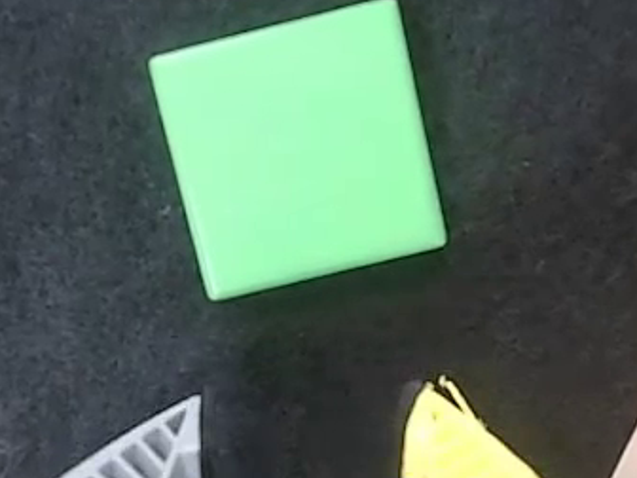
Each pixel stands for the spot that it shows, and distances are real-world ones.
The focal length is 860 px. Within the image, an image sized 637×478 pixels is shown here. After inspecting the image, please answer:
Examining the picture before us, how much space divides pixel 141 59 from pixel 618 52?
7.0 centimetres

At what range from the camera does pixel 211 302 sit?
0.434 feet

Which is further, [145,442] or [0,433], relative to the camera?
[0,433]

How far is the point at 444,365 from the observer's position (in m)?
0.136

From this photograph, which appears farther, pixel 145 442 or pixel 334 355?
pixel 334 355

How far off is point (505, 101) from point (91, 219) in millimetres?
64

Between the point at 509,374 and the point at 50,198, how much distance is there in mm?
76

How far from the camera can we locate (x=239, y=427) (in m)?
0.135

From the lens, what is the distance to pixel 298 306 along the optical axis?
0.438 ft

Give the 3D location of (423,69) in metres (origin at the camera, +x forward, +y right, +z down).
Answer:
(0.131, 0.015, -0.025)

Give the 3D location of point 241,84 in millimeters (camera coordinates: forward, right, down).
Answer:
(119, -11, -21)

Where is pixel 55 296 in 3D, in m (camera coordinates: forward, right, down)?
(0.130, -0.041, 0.009)

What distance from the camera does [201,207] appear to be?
12.1cm

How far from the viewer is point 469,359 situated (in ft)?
0.448

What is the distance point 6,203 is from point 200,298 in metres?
0.033

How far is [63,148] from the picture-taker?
12.8 cm

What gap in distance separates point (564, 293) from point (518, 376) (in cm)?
1.5

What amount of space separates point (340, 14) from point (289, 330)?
0.047 meters

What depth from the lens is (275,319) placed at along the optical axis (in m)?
0.134

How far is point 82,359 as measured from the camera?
0.433 ft
